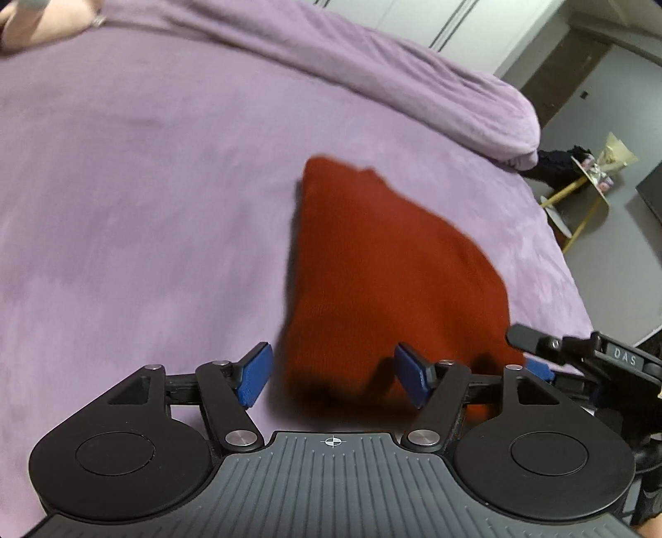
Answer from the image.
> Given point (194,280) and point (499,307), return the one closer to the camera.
point (194,280)
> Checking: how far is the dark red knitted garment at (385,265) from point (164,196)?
about 19.6 centimetres
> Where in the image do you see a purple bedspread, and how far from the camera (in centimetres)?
(145,186), 23.3 centimetres
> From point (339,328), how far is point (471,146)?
about 73.7 centimetres
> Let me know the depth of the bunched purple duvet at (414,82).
about 64.9 centimetres
